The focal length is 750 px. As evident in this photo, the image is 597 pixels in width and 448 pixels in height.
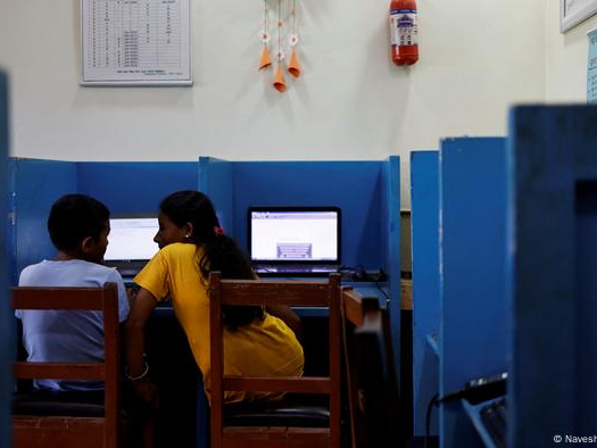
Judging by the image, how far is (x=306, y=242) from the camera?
129 inches

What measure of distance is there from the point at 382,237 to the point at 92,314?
1472 mm

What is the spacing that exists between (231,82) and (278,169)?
1.92 feet

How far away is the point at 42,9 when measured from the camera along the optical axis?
12.2 feet

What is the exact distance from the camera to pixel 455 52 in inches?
143

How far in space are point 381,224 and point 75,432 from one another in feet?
5.76

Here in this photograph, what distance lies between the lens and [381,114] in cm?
364

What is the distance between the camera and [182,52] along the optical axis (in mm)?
3663

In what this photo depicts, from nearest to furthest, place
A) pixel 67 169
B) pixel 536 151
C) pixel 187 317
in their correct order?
pixel 536 151, pixel 187 317, pixel 67 169

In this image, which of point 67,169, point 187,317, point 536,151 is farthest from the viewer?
point 67,169

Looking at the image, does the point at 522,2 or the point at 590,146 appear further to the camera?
the point at 522,2

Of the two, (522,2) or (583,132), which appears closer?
(583,132)

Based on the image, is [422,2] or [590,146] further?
[422,2]

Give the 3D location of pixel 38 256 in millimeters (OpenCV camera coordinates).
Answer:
(-975, 121, 2831)

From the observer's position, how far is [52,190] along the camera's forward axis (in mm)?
3027

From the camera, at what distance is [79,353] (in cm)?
214

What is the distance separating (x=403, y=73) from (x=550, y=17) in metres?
0.72

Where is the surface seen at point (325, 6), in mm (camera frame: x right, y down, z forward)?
(131, -1048, 3632)

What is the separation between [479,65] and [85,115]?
193 cm

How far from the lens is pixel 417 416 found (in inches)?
85.5

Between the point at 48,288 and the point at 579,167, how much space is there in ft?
4.46

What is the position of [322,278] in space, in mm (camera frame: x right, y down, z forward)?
(100, 227, 3171)

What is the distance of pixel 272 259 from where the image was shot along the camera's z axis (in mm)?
3268
